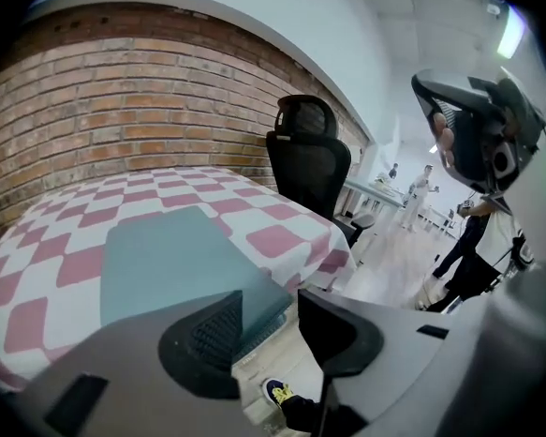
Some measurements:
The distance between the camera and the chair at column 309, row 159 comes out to 506 millimeters.
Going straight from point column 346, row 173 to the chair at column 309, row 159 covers 145 millimeters.
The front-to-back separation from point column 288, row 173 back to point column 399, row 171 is 1817 millimeters.
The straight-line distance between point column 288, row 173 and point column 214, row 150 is 365 millimeters.
